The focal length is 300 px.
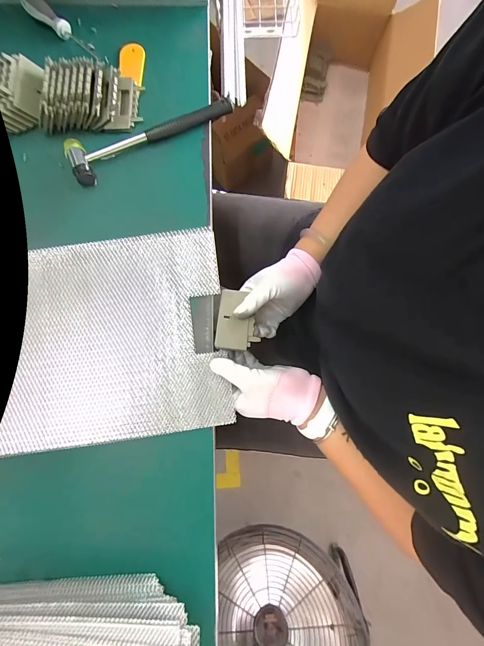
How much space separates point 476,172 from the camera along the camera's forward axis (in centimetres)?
19.3

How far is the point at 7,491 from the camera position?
1.244 ft

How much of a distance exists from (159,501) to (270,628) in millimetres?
603

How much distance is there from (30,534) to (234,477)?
0.803 m

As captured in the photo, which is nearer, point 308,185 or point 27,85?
point 27,85

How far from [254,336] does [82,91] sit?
0.400 metres

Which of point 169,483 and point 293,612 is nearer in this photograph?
point 169,483

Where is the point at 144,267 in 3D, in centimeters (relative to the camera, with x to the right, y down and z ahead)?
(-12.7, -7.3, 38.6)

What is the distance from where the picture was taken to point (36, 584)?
341 millimetres

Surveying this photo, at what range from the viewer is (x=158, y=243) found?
389mm

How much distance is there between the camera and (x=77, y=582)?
34.1cm

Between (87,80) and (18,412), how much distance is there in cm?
44.1

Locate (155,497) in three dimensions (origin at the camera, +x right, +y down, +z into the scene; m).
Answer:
(-0.111, 0.223, 0.399)

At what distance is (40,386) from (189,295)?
0.214 metres

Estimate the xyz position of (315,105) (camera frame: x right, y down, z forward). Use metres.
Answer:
(0.270, -0.802, 1.065)

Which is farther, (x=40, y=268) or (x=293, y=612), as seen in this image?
(x=293, y=612)

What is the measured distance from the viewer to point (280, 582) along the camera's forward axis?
81.0 centimetres

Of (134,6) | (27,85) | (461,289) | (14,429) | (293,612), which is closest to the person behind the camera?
(461,289)

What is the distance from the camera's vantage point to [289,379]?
0.354 m

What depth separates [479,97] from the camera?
0.626ft

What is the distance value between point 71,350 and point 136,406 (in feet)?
0.364

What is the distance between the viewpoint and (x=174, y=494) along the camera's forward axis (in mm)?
402

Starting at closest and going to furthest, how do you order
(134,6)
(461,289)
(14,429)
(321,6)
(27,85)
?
(461,289)
(14,429)
(27,85)
(134,6)
(321,6)
